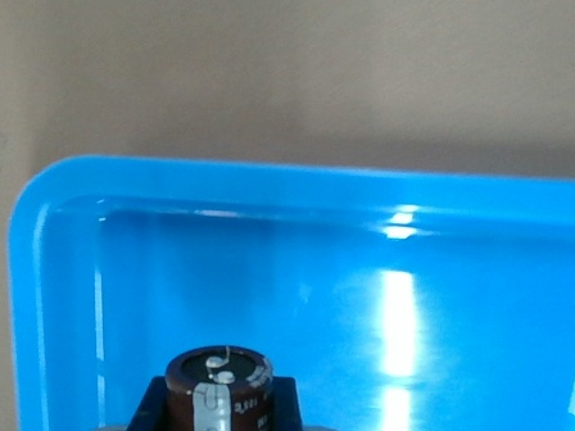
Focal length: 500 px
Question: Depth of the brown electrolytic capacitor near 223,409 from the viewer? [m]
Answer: Approx. 0.118 m

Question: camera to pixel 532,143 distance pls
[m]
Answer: Approx. 0.199 m

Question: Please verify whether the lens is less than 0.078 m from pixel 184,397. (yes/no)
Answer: No

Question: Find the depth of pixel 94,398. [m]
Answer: Approx. 0.220 m

